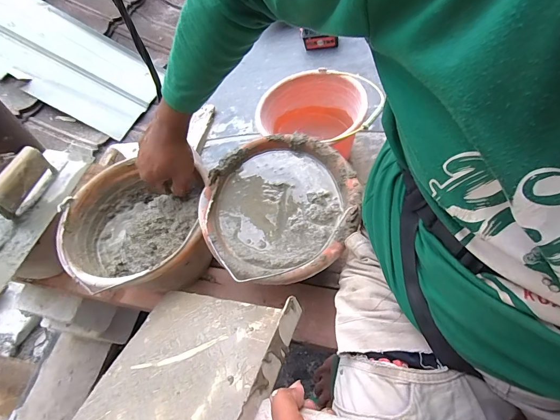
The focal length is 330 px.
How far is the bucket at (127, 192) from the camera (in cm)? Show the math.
Edges: (56, 254), (211, 254)
True size ≈ 27.0 cm
Apparent size = 211 − 56 = 155 px
Depth = focal length × true size / apparent size = 330 × 27.0 / 155 = 57.5 cm
